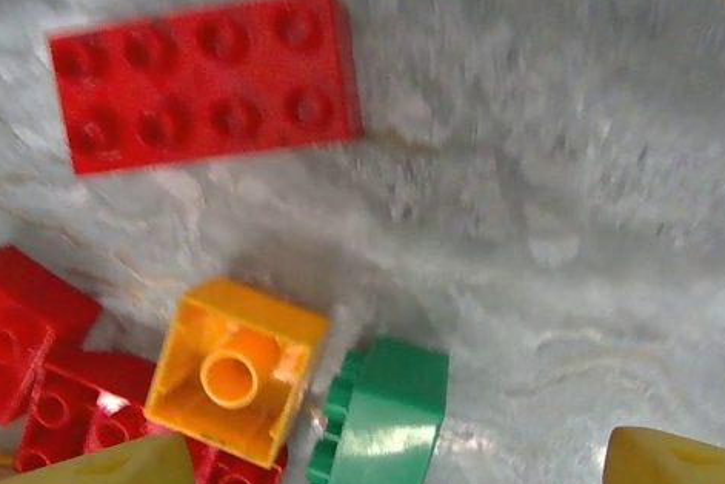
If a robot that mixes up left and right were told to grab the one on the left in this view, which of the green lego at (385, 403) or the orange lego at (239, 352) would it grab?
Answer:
the green lego
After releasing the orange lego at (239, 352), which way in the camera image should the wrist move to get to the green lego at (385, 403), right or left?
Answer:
right
